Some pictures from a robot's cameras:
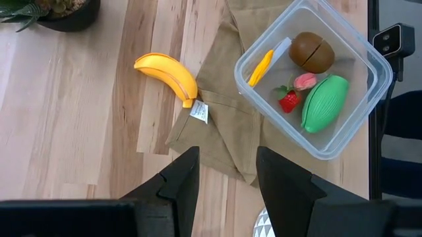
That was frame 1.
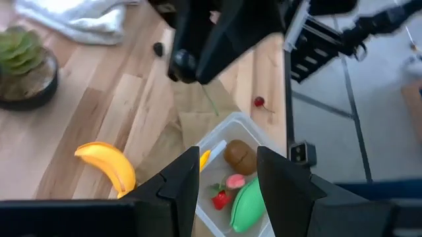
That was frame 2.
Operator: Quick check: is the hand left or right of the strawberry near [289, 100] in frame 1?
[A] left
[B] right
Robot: [A]
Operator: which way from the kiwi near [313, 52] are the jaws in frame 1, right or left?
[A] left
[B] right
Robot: [A]
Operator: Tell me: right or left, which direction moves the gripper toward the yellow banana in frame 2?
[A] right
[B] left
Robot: [B]
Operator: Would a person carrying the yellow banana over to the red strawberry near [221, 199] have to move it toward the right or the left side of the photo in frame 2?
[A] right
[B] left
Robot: [A]
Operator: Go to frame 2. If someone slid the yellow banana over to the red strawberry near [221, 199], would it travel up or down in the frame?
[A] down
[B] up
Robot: [A]
